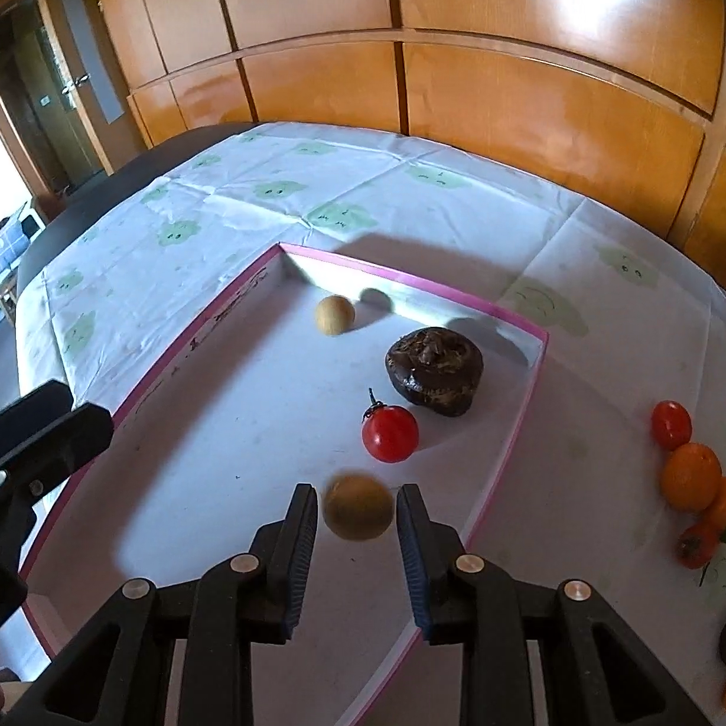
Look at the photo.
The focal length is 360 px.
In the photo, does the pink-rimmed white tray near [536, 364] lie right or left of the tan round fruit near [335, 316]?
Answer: right
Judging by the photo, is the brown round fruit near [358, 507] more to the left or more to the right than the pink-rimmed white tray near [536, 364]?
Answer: left
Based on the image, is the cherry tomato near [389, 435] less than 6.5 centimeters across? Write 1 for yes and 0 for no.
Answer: 1
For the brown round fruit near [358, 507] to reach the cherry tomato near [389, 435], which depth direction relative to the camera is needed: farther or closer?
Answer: farther
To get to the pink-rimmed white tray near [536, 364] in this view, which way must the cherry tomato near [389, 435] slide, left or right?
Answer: right
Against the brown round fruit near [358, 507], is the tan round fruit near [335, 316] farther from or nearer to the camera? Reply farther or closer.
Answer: farther
